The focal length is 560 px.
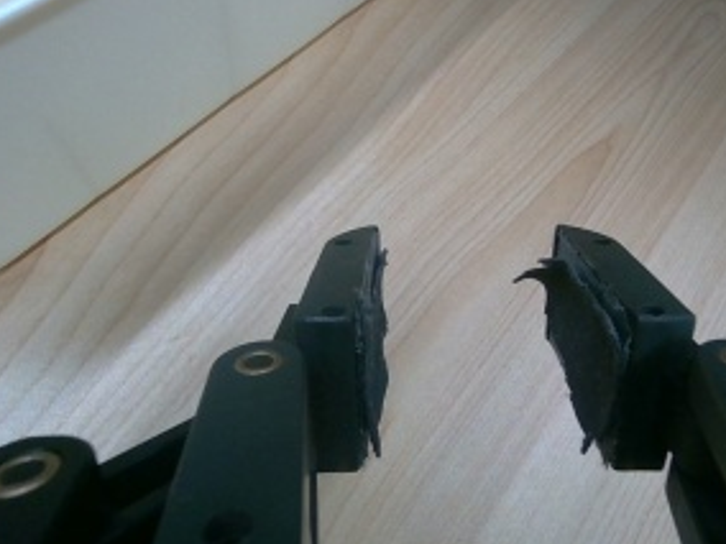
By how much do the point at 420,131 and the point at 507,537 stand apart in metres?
0.14

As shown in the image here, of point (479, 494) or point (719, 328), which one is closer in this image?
point (479, 494)

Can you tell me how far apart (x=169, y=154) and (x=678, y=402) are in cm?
17.4

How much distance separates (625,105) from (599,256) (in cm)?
16.3

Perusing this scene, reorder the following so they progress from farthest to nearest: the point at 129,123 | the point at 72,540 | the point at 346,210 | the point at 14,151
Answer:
the point at 346,210 → the point at 129,123 → the point at 14,151 → the point at 72,540

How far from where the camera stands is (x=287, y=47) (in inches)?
8.14

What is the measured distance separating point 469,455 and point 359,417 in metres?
0.10

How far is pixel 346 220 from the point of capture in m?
0.19

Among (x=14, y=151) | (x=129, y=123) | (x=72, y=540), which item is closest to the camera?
(x=72, y=540)

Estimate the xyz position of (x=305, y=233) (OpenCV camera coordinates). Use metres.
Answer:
(-0.019, -0.013, 0.190)

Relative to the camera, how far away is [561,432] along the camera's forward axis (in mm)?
171

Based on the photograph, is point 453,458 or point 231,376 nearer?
point 231,376

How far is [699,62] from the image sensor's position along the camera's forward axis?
237 mm

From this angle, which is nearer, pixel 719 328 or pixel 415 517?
pixel 415 517

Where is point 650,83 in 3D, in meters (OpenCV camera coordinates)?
(0.125, -0.083, 0.230)

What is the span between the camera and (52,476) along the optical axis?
6.1cm

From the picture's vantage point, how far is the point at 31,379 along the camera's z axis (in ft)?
0.55

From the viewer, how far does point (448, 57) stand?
0.22 m

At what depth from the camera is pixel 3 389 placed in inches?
6.51

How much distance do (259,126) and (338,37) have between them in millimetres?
53

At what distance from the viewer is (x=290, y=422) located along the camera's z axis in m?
0.07

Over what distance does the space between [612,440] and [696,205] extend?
0.552ft

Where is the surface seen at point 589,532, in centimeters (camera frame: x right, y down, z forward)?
(6.9, 8.0, 16.0)
